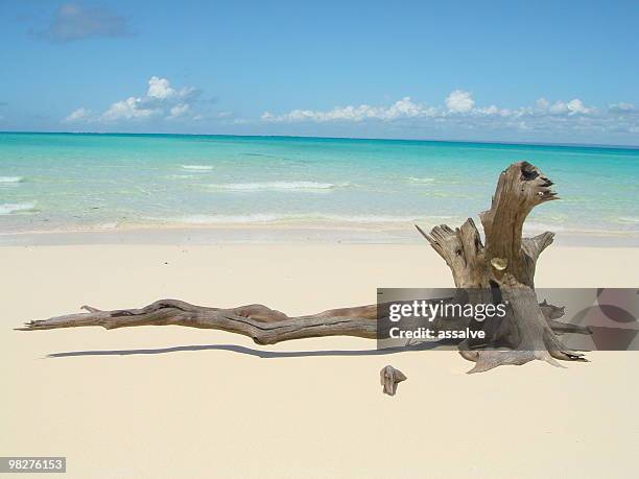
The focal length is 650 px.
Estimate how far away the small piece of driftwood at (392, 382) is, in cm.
432.0
